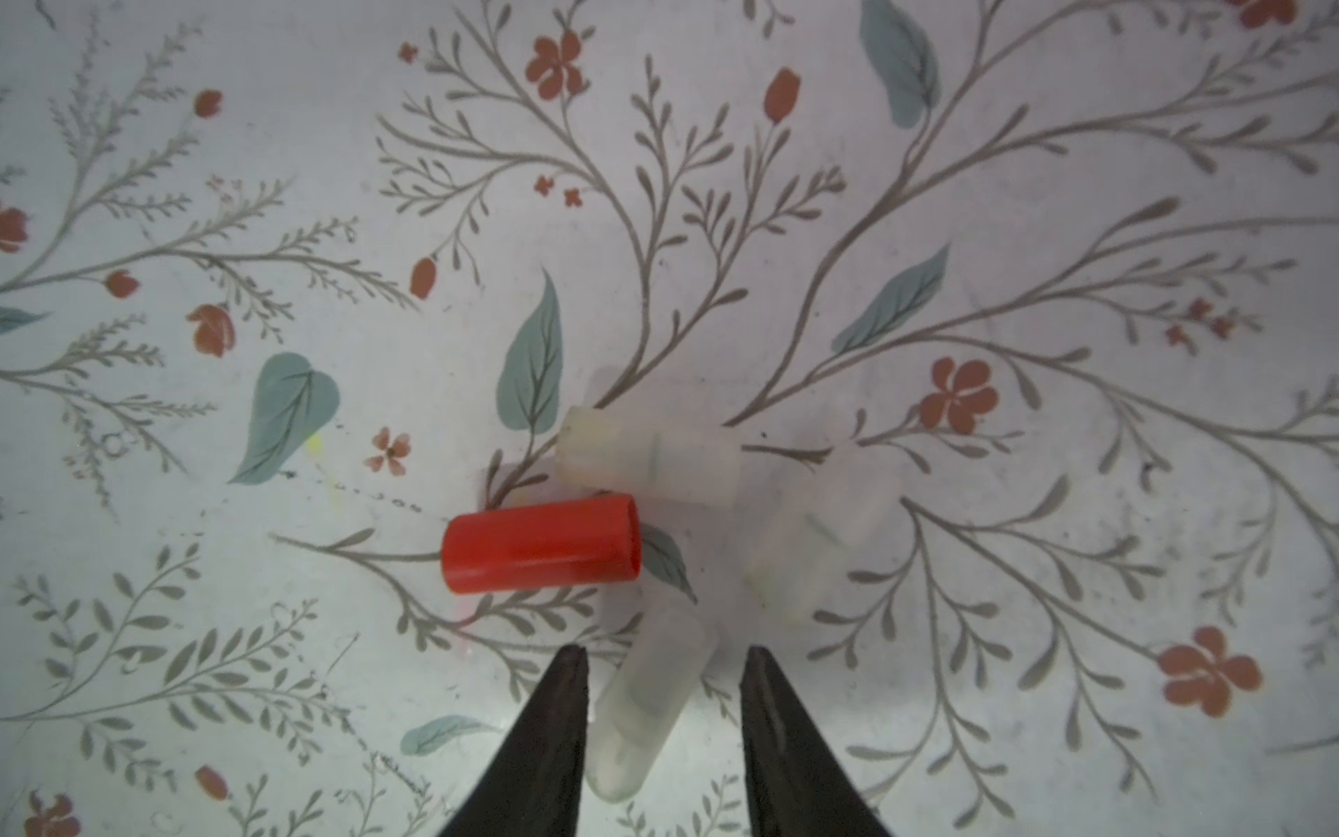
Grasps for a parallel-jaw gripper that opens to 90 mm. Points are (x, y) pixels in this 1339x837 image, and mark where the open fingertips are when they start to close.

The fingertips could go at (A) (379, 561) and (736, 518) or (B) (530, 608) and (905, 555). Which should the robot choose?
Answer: A

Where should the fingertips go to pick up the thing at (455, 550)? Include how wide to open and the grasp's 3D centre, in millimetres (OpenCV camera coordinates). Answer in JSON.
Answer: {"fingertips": [[536, 442], [565, 626]], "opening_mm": 39, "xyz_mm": [-25, 26, 102]}

